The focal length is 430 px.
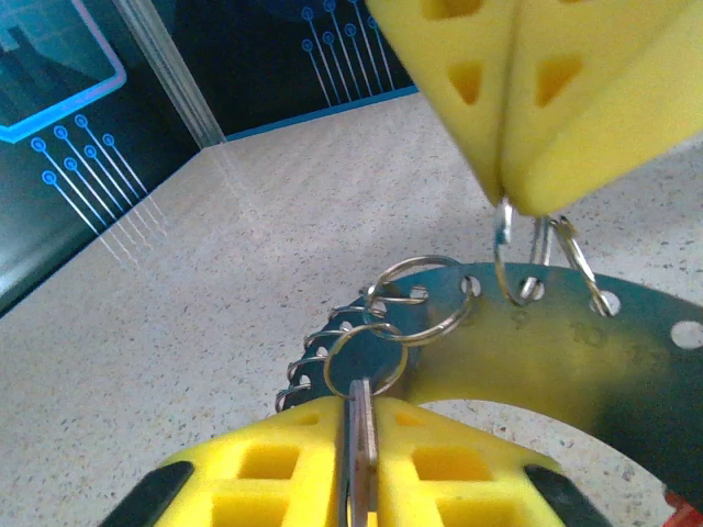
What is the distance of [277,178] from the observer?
498 mm

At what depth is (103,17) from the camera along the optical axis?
2.111 feet

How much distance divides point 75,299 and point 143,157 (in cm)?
32.9

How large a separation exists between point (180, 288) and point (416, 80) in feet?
1.144

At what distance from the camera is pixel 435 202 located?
13.09 inches

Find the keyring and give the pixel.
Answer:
[521, 272]

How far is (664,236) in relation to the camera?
0.733 feet

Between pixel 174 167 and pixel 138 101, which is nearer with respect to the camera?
pixel 138 101

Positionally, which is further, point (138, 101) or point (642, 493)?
point (138, 101)

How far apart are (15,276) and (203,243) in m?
0.283

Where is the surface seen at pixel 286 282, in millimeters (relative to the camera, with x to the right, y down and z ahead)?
(-49, 15, 320)

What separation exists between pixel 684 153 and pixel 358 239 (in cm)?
22.3

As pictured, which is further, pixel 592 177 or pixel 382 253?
pixel 382 253

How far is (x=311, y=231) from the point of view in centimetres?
36.9

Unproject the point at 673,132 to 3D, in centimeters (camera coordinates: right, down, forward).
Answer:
(4.4, -1.8, 5.8)

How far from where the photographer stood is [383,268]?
0.951ft

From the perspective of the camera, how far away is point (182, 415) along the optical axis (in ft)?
0.814

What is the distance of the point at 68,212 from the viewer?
58.0cm
